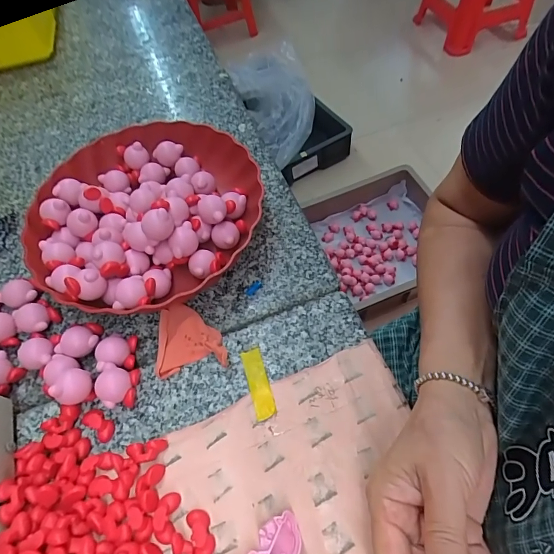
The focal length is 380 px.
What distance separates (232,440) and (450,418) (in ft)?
0.539

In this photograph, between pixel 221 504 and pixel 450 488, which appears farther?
pixel 221 504

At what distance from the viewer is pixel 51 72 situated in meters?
0.658

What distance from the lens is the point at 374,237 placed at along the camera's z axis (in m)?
1.275

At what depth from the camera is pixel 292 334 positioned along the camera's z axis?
0.348 m

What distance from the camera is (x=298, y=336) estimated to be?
0.346 meters

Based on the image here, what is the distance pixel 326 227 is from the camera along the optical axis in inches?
52.01

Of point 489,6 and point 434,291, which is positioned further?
point 489,6

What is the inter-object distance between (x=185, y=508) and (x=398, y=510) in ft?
0.509

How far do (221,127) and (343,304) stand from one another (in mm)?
327

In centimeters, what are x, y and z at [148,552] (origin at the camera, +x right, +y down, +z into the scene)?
(-8.9, 19.0, 25.8)

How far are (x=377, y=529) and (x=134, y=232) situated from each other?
1.048ft

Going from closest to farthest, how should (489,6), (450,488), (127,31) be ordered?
(450,488) < (127,31) < (489,6)

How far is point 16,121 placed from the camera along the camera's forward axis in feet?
1.917

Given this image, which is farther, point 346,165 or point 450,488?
point 346,165

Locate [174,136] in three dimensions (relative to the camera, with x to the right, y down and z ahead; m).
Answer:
(-0.127, -0.175, 0.466)

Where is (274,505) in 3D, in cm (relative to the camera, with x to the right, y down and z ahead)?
(-0.2, 16.7, 27.5)

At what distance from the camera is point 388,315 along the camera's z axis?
3.768 ft

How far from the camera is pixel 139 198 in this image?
396 mm

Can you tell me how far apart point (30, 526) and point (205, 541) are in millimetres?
128

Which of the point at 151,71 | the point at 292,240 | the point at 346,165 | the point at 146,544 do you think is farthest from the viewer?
the point at 346,165

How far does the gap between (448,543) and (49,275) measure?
0.380m

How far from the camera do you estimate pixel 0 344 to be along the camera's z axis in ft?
1.208
